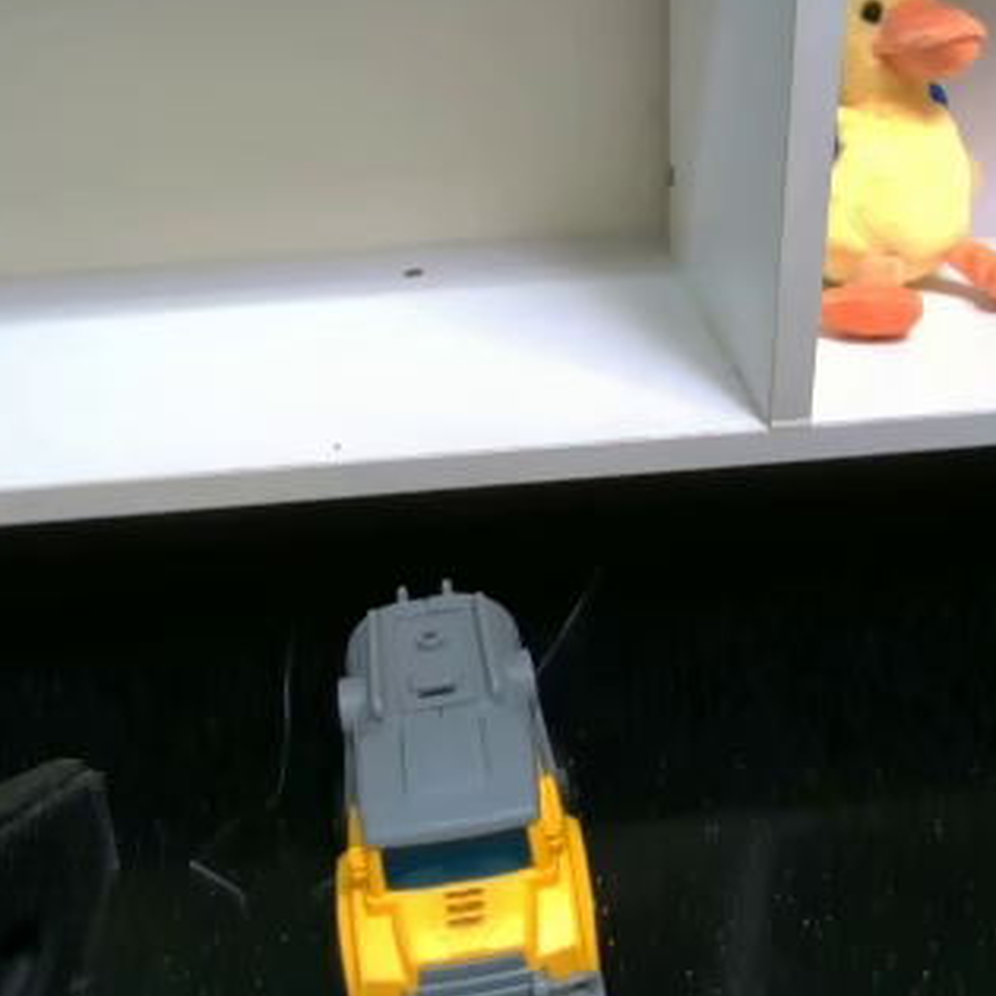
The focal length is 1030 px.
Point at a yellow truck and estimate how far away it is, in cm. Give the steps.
Location: (466, 912)
Endpoints: (350, 833), (560, 806)
Size in the image = sqrt((560 - 350)^2 + (833 - 806)^2) = 212 px
Physical size ≈ 4.6 cm
Distance = focal length * physical size / size in the image = 1030 * 4.6 / 212 = 22.3 cm
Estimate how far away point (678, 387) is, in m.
0.326
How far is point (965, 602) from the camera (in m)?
0.374
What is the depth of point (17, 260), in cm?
44.1
